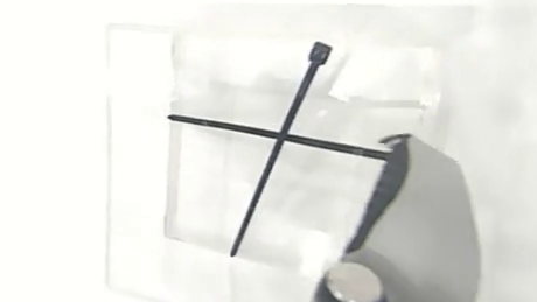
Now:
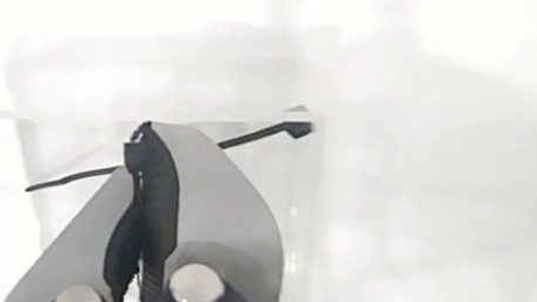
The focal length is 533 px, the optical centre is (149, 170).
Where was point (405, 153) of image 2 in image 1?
out of view
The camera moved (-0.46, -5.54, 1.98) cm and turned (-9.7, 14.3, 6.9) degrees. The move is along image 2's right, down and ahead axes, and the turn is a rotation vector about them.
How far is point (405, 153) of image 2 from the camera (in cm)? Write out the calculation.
In image 1: out of view, so can't triangulate
Estimated depth: about 14.5 cm
